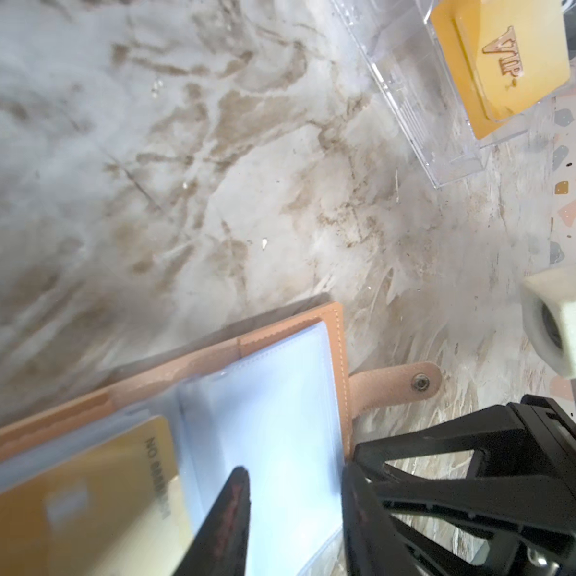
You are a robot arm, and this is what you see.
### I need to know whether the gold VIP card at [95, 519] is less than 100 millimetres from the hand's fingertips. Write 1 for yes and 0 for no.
1

